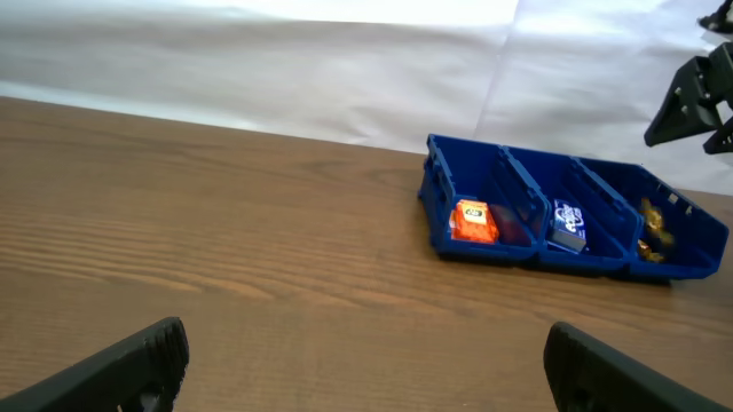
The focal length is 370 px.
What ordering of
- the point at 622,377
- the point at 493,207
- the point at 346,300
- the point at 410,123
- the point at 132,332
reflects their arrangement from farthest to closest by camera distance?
the point at 410,123
the point at 493,207
the point at 346,300
the point at 132,332
the point at 622,377

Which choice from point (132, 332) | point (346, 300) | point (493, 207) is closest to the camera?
point (132, 332)

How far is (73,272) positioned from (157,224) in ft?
0.277

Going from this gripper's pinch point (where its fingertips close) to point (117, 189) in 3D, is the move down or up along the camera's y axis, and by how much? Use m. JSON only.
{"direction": "up", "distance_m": 0.056}

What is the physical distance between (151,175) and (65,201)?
0.301 ft

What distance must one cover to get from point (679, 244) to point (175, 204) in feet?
1.902

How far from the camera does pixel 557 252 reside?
394 mm

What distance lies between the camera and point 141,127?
0.553 m

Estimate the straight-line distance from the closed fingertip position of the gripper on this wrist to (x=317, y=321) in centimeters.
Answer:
22.3

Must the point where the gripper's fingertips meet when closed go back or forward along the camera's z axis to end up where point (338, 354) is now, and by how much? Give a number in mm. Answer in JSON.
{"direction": "forward", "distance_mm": 188}

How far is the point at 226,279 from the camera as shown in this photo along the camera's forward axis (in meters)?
0.331

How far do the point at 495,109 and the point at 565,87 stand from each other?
11.3 centimetres

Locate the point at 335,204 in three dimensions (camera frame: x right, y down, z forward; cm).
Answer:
(-3.1, -0.4, 46.5)

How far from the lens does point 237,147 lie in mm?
550

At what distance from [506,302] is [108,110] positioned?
0.638 meters

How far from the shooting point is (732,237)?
22.04 inches

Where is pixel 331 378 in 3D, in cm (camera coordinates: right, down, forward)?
(-2.1, 12.4, 26.8)

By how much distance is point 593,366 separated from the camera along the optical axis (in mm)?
73

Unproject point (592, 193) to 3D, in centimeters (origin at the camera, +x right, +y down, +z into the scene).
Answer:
(28.7, -1.6, 45.3)

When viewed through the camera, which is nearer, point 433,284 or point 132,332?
point 132,332

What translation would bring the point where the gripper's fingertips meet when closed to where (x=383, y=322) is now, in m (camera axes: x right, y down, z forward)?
(0.020, 0.063, 0.222)

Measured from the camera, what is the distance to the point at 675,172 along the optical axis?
67.8 cm

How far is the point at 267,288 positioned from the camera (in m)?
0.329

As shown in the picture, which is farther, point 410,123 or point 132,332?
point 410,123

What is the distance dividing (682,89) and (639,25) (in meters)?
0.297

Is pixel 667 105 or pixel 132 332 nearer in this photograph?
pixel 132 332

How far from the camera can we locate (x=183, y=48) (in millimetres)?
543
